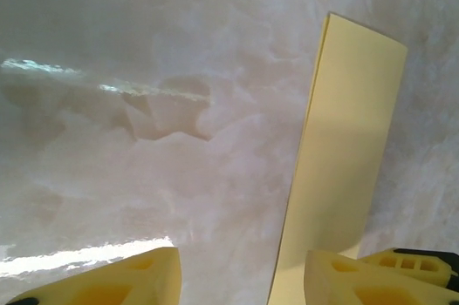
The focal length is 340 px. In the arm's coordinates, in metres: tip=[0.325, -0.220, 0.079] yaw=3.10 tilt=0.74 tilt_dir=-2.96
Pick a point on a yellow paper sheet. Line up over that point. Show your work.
Yellow paper sheet: at (359, 63)
Spot straight below the gripper: (136, 187)
Offset right in the image: about 0.151 m
Offset up in the image: about 0.042 m
Image right, in the arm's axes = (cos(yaw), sin(yaw)) = (cos(3.10), sin(3.10)) = (-0.999, 0.042)
Image up, in the arm's axes = (-sin(yaw), cos(yaw)) = (-0.042, -0.999)
Move = offset right * image right + offset up * image up = 0.151 * (-0.999, 0.042) + 0.042 * (-0.042, -0.999) = (-0.153, -0.036) m
Goal = tip + move = (0.325, -0.220) + (-0.153, -0.036) = (0.172, -0.256) m
Distance to move = sqrt((-0.153)^2 + (-0.036)^2) = 0.157 m
Lined up already (within 0.02 m)? 0.157 >= 0.02, so no
